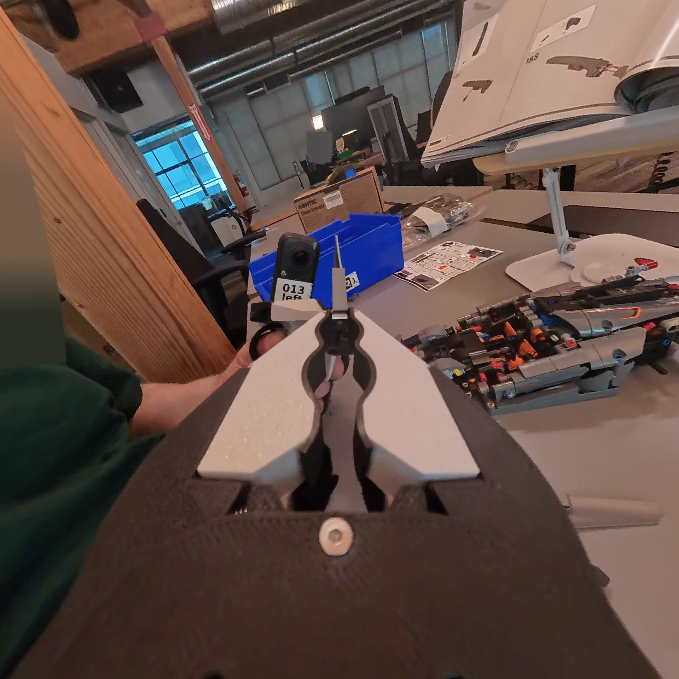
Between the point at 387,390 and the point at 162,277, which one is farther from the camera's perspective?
the point at 162,277

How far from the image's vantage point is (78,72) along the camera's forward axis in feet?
12.085

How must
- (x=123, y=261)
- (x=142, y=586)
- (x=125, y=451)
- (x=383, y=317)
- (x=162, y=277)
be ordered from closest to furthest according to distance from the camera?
(x=142, y=586), (x=125, y=451), (x=383, y=317), (x=123, y=261), (x=162, y=277)

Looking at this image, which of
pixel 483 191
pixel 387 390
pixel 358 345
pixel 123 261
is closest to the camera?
pixel 387 390

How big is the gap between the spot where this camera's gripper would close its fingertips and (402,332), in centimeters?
27.9

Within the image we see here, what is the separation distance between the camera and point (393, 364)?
3.79 inches

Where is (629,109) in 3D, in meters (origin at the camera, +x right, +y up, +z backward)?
(0.244, 0.194, -0.240)

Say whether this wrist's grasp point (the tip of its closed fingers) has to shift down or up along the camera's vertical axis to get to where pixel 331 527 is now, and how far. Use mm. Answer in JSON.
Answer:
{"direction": "down", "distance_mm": 49}

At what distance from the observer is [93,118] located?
149.45 inches

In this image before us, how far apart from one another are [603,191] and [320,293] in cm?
289.7

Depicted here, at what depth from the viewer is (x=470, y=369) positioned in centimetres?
26.9

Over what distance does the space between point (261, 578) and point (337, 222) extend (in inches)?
28.53

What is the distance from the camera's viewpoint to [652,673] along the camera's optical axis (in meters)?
0.040

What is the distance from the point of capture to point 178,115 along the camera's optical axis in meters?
4.913

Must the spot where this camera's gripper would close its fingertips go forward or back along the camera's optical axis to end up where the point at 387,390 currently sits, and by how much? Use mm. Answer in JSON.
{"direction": "back", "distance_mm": 67}

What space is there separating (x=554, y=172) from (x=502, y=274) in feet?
0.498

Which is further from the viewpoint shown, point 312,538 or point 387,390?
point 387,390

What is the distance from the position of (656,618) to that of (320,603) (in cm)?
22.1

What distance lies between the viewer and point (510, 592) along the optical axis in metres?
0.043

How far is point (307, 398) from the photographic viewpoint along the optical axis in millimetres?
83

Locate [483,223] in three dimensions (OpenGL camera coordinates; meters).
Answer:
(0.322, 0.260, -0.636)

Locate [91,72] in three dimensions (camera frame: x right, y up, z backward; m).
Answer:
(-3.550, 3.824, -4.082)

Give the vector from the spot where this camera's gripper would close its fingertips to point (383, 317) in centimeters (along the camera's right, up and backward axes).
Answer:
(7.1, 2.1, -31.3)

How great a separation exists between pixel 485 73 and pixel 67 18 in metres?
5.450

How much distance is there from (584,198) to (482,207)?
0.182 m

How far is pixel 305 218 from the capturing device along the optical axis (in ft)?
3.306

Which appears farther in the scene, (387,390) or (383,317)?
(383,317)
